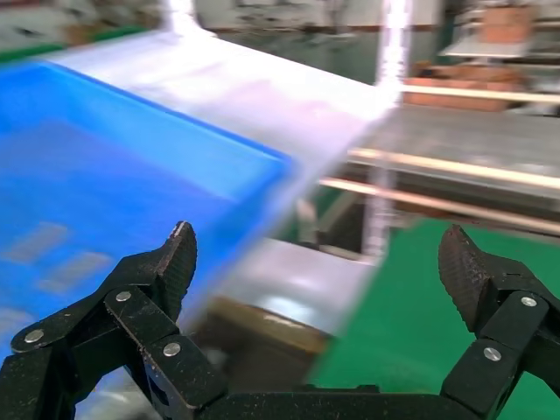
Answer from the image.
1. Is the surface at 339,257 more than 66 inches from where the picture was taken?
no
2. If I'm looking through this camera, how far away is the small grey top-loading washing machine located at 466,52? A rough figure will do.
I can't answer that: there isn't a small grey top-loading washing machine in the photo.
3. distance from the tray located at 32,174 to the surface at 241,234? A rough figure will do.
As the crow flies, the tray located at 32,174 to the surface at 241,234 is 9 inches.
